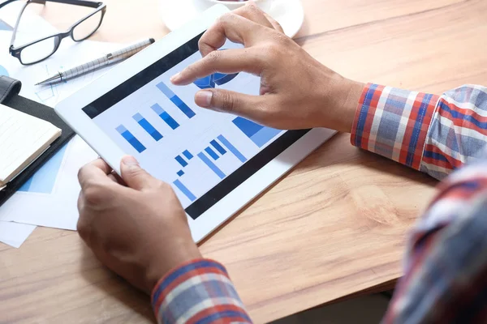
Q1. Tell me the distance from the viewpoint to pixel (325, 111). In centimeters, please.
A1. 82.0 cm.

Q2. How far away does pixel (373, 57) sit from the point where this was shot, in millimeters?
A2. 911 mm.

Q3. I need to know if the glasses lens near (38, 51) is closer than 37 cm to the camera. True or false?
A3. False.

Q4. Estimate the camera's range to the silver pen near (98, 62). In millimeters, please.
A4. 885 mm.

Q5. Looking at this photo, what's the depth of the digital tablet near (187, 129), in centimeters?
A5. 80.3 cm.

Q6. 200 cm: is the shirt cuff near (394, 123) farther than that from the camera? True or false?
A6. False.

